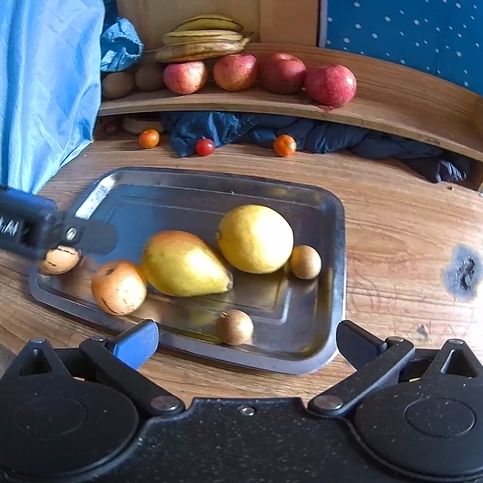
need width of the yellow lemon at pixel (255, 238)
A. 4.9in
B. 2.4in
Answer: B. 2.4in
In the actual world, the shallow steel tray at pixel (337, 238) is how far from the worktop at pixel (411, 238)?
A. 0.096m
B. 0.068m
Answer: A. 0.096m
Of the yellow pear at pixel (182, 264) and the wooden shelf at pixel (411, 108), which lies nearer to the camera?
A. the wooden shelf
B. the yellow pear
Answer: B. the yellow pear
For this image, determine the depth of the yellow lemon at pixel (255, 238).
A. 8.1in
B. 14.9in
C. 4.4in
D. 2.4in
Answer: A. 8.1in
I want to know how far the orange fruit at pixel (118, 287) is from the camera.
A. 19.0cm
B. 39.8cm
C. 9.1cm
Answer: A. 19.0cm
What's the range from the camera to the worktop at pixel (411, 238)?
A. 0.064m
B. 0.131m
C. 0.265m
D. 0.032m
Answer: C. 0.265m
